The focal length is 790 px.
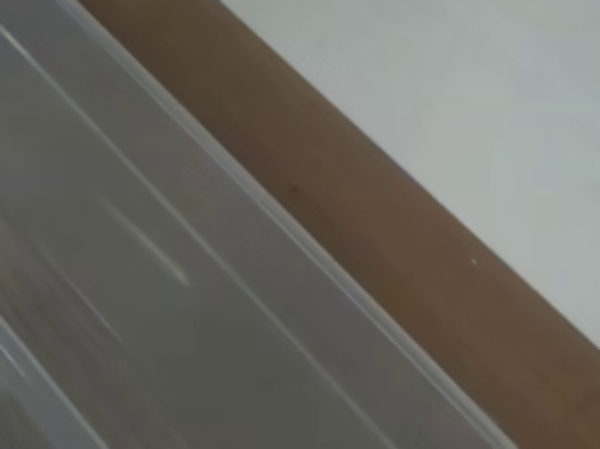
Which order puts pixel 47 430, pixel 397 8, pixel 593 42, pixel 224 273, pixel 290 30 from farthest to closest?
pixel 290 30 > pixel 397 8 > pixel 593 42 > pixel 224 273 > pixel 47 430

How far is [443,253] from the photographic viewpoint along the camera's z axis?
59.6cm

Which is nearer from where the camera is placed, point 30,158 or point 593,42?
point 30,158

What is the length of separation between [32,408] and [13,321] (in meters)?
0.14

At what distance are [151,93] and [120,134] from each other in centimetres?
2.4

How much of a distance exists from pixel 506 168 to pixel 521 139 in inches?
1.05

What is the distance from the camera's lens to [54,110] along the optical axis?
34.0 cm

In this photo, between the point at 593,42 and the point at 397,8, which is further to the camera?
the point at 397,8

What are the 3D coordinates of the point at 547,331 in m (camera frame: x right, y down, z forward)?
(0.187, 0.080, 0.595)

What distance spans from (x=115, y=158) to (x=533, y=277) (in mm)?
417

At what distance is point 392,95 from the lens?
66.8cm

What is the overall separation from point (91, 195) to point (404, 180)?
1.193 feet

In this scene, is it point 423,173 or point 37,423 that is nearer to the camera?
point 37,423

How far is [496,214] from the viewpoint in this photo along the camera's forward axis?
645mm

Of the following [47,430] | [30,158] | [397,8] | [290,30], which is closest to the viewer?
[47,430]

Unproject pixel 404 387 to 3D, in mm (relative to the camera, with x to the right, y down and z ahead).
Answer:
(35, 54, 268)

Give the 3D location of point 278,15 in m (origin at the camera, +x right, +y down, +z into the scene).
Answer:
(-0.020, -0.191, 0.706)

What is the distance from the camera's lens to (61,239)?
35.3cm

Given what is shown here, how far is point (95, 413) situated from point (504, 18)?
0.45 meters

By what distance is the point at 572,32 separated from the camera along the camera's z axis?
0.58 meters

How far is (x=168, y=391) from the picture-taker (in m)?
0.33

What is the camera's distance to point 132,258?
0.34 metres

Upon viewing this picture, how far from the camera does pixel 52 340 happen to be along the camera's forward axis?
31.9 cm
